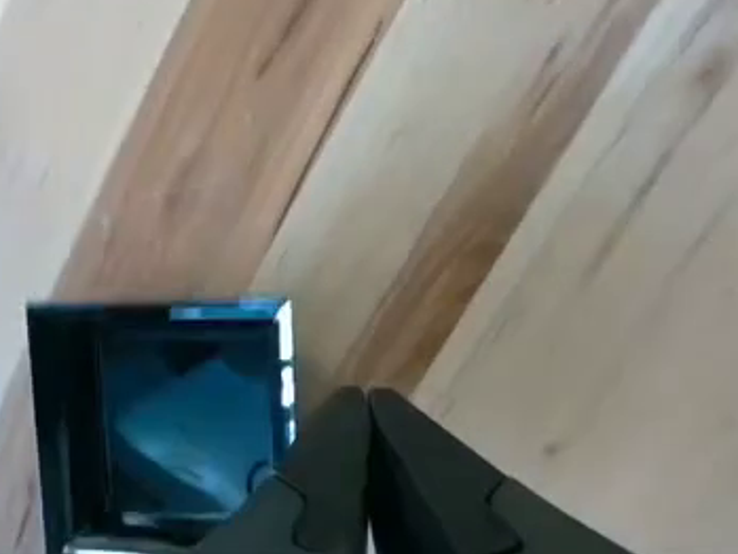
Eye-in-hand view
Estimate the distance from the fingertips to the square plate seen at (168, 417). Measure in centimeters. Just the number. 6.0
